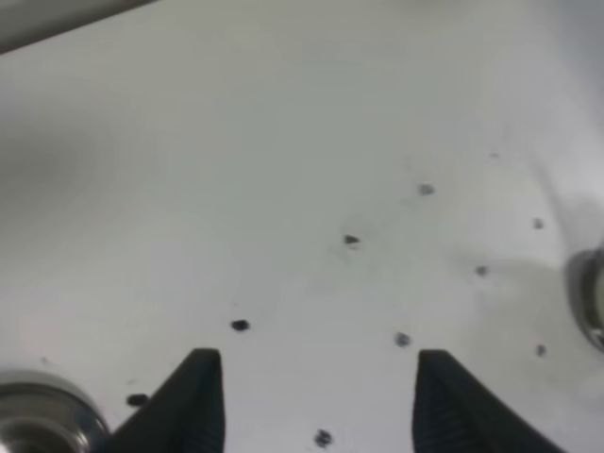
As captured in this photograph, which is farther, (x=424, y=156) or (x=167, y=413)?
(x=424, y=156)

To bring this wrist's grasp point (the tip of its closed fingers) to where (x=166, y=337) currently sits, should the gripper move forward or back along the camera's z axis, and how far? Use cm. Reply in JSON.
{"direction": "forward", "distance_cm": 19.4}

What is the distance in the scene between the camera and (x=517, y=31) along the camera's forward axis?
497 mm

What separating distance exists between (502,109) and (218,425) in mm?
418

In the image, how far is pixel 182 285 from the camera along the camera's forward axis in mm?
327

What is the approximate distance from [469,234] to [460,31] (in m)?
0.17

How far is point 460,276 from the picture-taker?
41.2cm

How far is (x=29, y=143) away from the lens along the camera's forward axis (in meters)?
0.31

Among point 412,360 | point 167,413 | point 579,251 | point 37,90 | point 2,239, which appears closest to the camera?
point 167,413

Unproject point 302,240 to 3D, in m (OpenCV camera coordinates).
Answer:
(-0.003, 0.006, 0.365)

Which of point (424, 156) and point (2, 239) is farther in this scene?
point (424, 156)

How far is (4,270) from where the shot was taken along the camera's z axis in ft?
0.96

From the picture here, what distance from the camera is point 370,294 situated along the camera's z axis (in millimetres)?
377

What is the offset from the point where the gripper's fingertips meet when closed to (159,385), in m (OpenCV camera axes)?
(-0.083, 0.054, 0.188)

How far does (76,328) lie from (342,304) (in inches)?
6.18

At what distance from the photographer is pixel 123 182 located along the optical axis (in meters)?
0.33

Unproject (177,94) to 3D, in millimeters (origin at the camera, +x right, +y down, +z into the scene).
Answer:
(-79, -83, 352)

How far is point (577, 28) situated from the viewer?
1.743ft

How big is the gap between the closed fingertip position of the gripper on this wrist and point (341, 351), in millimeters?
241

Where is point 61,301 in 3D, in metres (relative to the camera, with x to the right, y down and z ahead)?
(-0.127, 0.037, 0.299)

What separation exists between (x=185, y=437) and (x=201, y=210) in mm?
259

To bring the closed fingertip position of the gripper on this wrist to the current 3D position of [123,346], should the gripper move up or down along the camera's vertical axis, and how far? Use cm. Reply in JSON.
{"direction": "down", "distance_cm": 3.2}

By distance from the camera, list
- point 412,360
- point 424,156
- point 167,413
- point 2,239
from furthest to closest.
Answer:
point 424,156, point 412,360, point 2,239, point 167,413

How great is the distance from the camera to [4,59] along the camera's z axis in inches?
12.35

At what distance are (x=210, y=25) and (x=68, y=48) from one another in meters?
0.09

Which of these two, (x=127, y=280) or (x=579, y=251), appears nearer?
(x=127, y=280)

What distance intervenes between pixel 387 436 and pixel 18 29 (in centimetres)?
32.3
